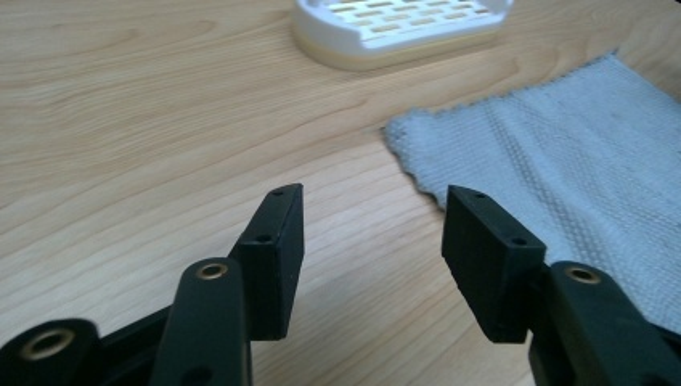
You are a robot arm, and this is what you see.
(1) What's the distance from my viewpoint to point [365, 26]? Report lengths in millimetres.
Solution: Roughly 214 mm.
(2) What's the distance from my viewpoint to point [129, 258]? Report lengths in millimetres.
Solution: Roughly 120 mm.
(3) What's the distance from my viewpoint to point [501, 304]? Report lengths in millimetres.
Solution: Roughly 72 mm.
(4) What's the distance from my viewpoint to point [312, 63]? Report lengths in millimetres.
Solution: Roughly 203 mm.
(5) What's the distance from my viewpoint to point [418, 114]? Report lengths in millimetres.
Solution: Roughly 189 mm.
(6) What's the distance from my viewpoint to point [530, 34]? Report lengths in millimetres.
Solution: Roughly 279 mm.
